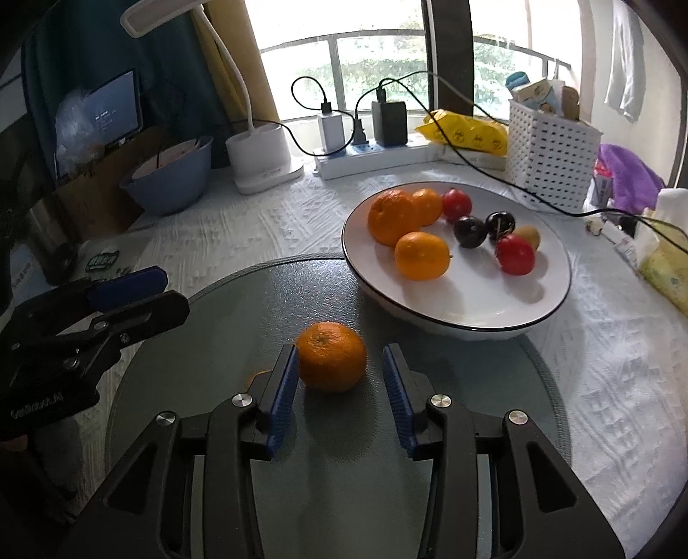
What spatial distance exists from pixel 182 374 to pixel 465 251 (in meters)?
0.24

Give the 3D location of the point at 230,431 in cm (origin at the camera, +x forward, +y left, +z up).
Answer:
(6.2, 3.2, -4.3)

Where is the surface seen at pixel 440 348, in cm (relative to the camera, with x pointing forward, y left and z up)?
(15.0, -6.1, -4.1)

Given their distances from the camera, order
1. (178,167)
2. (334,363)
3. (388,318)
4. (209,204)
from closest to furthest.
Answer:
(334,363) < (388,318) < (178,167) < (209,204)

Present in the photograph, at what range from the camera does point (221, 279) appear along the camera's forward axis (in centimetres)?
22.2

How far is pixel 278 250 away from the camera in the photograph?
0.24 metres

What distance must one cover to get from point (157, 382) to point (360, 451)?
152mm

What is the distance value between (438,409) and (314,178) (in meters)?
0.34

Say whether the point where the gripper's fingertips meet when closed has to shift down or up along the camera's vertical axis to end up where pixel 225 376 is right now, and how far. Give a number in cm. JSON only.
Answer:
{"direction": "down", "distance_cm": 2.6}

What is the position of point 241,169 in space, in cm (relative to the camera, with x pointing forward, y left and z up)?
(35.2, 14.8, 16.7)

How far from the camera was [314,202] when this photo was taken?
297 mm

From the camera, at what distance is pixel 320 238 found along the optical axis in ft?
0.82

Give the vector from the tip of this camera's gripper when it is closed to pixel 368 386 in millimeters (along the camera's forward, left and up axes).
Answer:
(11, -15, -23)

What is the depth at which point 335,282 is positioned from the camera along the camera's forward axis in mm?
201

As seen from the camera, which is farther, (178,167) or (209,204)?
(209,204)

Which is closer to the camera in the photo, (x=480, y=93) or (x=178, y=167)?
(x=178, y=167)

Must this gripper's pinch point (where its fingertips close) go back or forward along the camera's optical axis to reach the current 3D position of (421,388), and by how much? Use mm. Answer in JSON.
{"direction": "back", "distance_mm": 41}

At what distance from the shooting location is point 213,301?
20.4 cm

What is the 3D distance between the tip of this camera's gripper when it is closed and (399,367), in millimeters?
37

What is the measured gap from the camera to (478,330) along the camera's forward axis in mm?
116

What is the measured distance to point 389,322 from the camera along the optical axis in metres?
0.17

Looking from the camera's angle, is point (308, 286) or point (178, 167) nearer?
point (308, 286)

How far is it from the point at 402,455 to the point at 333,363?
6.1 cm

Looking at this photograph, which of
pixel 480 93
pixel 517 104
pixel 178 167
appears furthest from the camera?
pixel 480 93

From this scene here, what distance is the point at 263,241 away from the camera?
0.845 feet

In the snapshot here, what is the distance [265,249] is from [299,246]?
0.04m

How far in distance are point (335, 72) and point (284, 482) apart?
1962mm
